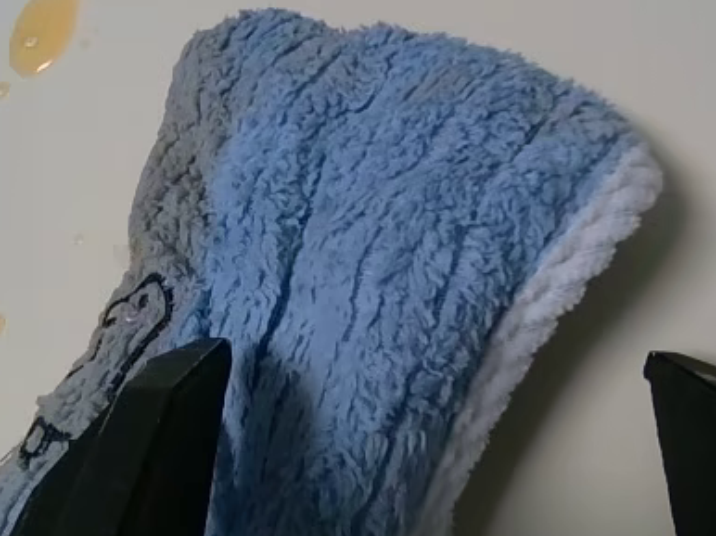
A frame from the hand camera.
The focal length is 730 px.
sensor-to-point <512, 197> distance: 11.2 cm
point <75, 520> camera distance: 7.5 cm
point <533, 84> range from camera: 12.0 cm
